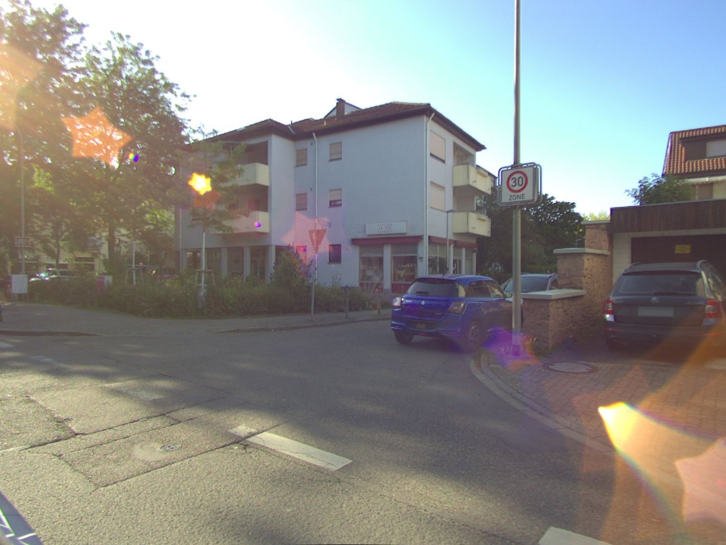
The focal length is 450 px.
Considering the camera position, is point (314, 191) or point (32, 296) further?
point (314, 191)

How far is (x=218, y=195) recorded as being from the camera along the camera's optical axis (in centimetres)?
1737

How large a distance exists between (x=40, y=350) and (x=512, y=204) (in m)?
28.8

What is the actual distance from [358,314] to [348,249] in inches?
476

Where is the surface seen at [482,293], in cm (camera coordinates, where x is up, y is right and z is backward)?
(-41, 240, -919)

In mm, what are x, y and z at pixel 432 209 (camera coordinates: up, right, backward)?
(3358, 3821, -25046)

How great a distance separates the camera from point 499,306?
9743 mm

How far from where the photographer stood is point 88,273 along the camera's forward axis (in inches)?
884

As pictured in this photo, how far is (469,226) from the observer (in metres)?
27.0

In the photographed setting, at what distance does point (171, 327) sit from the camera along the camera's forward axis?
11350 millimetres

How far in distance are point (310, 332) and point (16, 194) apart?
60.7 feet

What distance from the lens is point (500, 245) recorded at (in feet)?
100

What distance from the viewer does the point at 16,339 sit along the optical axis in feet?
30.6

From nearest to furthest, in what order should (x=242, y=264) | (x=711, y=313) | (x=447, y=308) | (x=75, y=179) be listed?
(x=711, y=313) → (x=447, y=308) → (x=75, y=179) → (x=242, y=264)

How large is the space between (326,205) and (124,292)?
14.2 m

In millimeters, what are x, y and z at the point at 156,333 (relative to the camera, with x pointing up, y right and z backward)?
(-1382, -4803, -10407)

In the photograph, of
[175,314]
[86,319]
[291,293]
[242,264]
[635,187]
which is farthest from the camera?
[242,264]

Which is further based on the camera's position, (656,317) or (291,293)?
(291,293)

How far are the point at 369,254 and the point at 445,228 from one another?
4761 mm

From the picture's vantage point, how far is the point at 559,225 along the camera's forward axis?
47622 millimetres

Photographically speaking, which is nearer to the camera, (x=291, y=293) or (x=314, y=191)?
(x=291, y=293)

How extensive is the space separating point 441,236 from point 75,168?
69.1ft

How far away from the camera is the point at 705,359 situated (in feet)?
21.8
